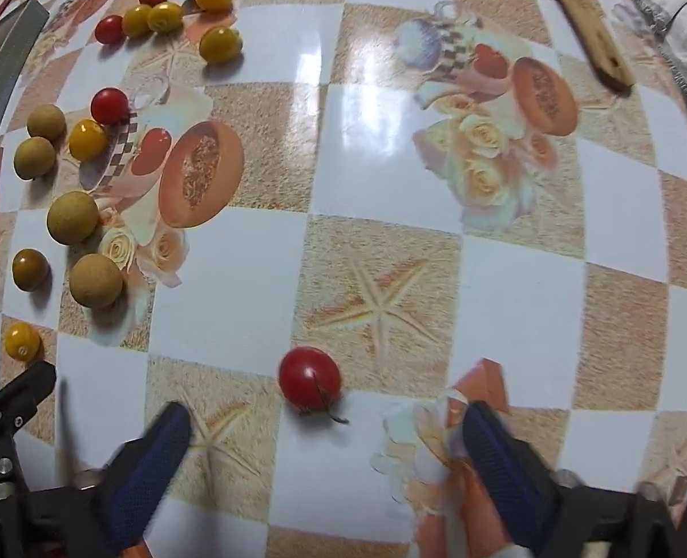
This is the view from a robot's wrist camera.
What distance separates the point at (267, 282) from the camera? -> Its depth is about 136 millimeters.
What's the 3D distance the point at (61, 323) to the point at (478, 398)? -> About 202 millimeters apart.
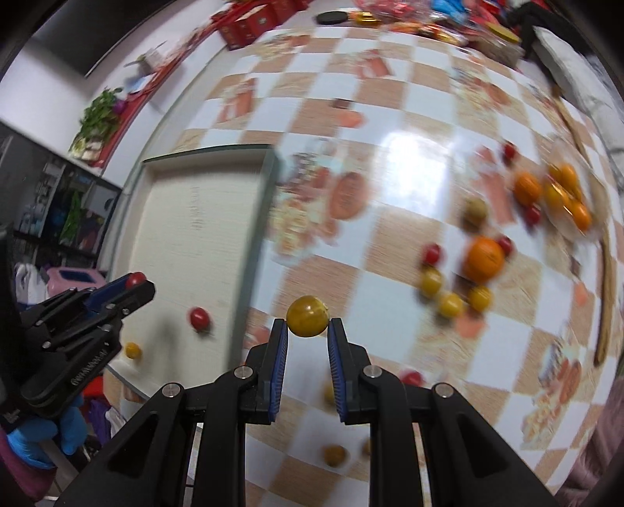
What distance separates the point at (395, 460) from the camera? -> Its depth is about 38 millimeters.
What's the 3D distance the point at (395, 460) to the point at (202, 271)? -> About 241 millimeters apart.
